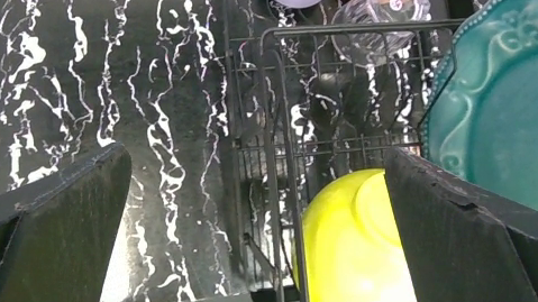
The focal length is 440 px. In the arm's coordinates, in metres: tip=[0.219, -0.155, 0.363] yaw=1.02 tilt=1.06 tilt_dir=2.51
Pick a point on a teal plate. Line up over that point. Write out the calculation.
Teal plate: pixel (525, 119)
Where the gripper would land: (216, 173)
Error right in the image ~ 0.165 m
Error up in the image ~ 0.028 m
Image right, in the arm's axes = (cos(yaw), sin(yaw)) = (cos(1.02), sin(1.02)) = (0.523, 0.852)
Image up, in the arm's axes = (-sin(yaw), cos(yaw)) = (-0.852, 0.523)
Move = error right * image right + error up * image up = 0.165 * (0.523, 0.852) + 0.028 * (-0.852, 0.523) = (0.062, 0.155) m
Target = tip + move = (0.219, -0.155) + (0.062, 0.155) = (0.281, 0.000) m
Length of the move = sqrt(0.062**2 + 0.155**2) = 0.167 m
Already lined up (within 0.02 m)? 0.167 >= 0.02, so no
